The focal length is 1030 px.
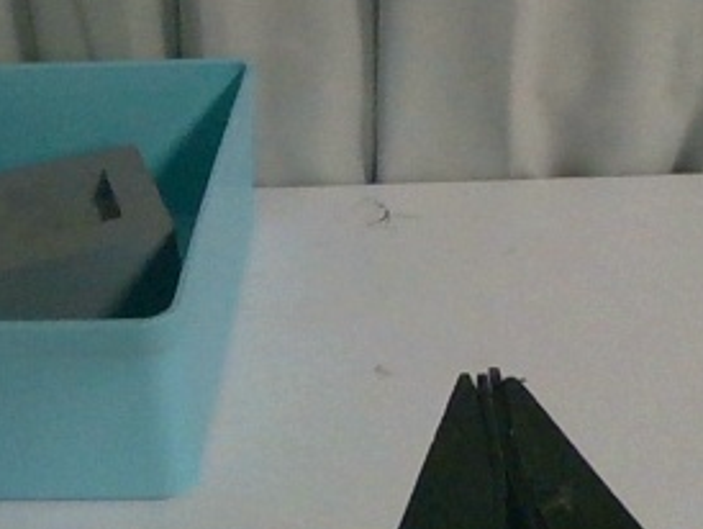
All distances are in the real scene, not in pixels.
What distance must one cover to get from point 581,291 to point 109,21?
0.302m

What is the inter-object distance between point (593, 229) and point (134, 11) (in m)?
0.293

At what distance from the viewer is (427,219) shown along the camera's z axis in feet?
2.012

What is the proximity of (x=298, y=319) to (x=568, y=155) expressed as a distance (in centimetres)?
22.1

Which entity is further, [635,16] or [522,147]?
[522,147]

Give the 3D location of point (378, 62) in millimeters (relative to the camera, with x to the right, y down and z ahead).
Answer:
(16, -120, 601)

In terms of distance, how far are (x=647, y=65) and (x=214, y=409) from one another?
32.6 cm

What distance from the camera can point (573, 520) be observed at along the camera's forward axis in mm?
79

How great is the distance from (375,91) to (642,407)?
0.822 feet

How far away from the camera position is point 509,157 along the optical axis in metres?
0.637

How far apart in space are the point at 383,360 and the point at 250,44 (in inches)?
7.97

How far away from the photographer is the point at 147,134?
23.19 inches

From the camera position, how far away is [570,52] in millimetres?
601

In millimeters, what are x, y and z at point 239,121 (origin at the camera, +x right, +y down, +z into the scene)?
(-57, -74, 524)

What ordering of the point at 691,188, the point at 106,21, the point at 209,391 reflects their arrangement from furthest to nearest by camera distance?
the point at 691,188
the point at 106,21
the point at 209,391

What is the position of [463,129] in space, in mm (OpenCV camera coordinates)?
(69, -83, 624)

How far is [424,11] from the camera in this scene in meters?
0.568

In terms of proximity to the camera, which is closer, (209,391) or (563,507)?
(563,507)

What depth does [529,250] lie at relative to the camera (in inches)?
23.03

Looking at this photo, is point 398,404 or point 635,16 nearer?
point 398,404

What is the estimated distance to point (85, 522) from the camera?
17.31 inches

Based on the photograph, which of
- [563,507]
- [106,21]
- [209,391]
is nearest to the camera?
[563,507]

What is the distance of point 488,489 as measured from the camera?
3.24 inches
